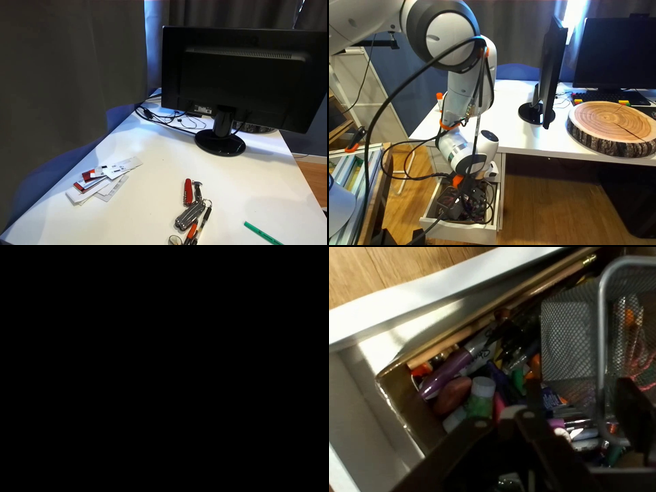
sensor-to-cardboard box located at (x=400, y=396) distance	23.3 cm
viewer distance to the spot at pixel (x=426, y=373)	26.2 cm
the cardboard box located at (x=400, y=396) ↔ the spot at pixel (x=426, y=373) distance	3.5 cm
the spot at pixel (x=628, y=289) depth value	24.3 cm
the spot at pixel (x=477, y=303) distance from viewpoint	31.1 cm
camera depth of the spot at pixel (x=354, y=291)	61.8 cm
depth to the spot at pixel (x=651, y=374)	30.0 cm
